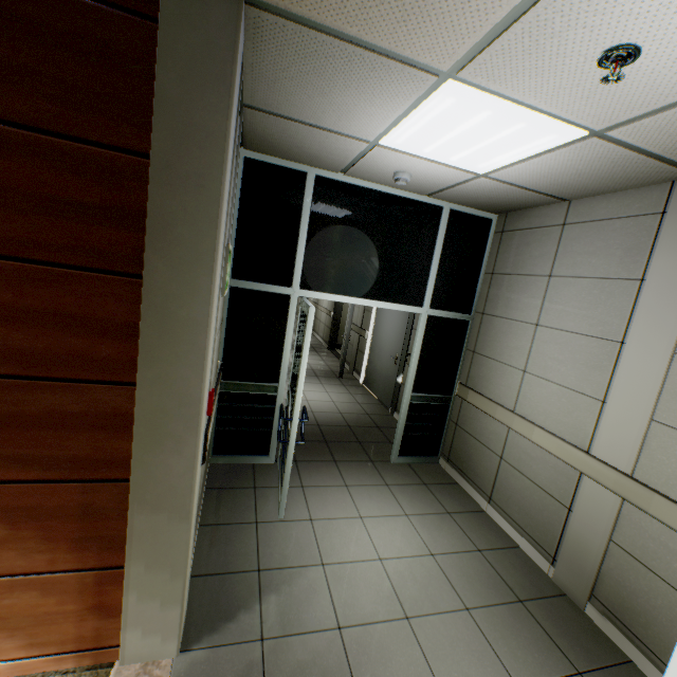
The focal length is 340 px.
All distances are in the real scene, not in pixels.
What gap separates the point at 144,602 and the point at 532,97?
3.32m

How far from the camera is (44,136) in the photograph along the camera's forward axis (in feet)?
4.32

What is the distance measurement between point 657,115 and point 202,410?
107 inches

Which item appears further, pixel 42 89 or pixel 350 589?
pixel 350 589

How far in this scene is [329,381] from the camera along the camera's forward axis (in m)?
7.48

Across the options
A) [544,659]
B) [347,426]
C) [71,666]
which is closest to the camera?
[71,666]

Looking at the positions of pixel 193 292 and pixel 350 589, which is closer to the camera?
pixel 193 292

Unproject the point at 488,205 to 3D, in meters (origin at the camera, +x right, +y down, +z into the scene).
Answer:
(1.66, -1.47, 3.76)

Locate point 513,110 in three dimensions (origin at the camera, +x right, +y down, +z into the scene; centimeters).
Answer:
(96, -125, 186)

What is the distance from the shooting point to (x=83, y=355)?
1509mm

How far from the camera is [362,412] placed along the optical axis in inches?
237

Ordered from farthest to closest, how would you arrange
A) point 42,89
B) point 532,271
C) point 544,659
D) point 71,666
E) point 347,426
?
point 347,426 > point 532,271 > point 544,659 > point 71,666 > point 42,89

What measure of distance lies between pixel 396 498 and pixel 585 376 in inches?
87.1

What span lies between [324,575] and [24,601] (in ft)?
5.88

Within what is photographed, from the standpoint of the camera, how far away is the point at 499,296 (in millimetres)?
3912

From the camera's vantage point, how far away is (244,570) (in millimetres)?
2535

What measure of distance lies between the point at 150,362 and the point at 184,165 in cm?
88

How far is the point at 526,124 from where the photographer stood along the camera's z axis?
1.98 m

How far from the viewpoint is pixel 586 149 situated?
84.9 inches

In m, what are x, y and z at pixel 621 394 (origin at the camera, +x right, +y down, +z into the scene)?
(2.15, 0.42, 2.57)

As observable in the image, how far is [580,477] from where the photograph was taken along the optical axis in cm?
282

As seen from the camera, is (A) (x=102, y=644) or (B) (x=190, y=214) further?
(A) (x=102, y=644)

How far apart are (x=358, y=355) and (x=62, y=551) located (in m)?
6.77
